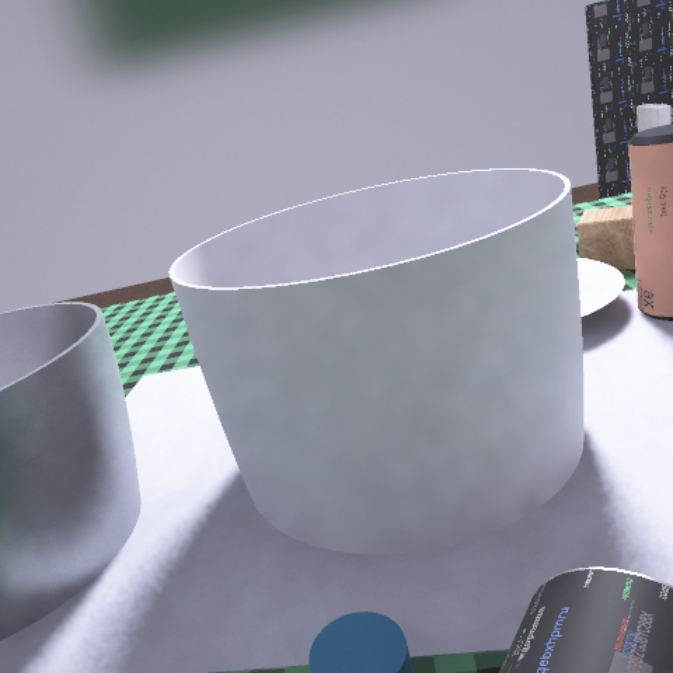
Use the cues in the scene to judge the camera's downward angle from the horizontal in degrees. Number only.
21
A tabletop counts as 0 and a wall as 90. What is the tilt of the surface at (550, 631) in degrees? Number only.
30
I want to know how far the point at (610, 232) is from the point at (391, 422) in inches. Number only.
15.8
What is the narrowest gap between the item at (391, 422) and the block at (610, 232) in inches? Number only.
7.9
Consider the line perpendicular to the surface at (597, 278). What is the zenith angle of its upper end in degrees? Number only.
25
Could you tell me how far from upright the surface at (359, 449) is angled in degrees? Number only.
2
